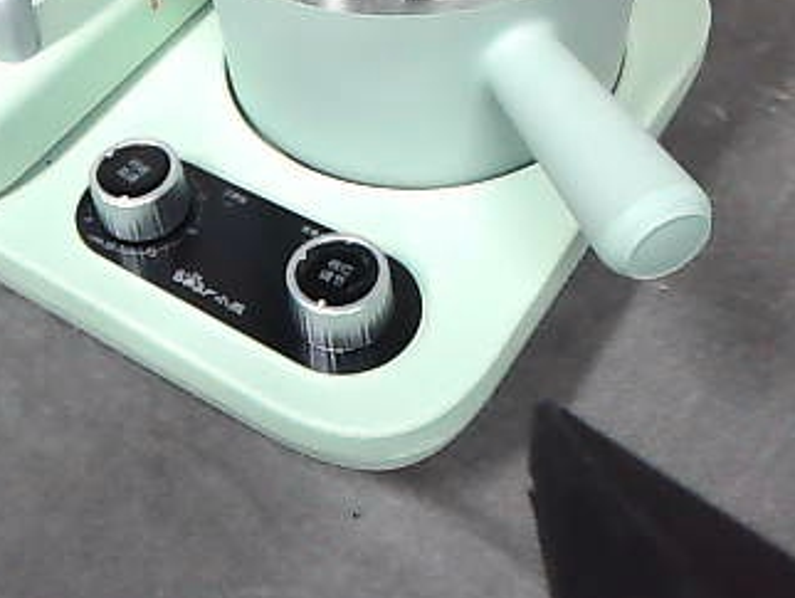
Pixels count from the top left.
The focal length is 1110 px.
- the appliance at [28, 255] horizontal side vs hand: left
- lateral correction for the small steamer at [420, 82] (centimetres; use signs: + is right): 5.6
- the appliance at [28, 255] depth along approach from fingertips (centimetres): 25.4
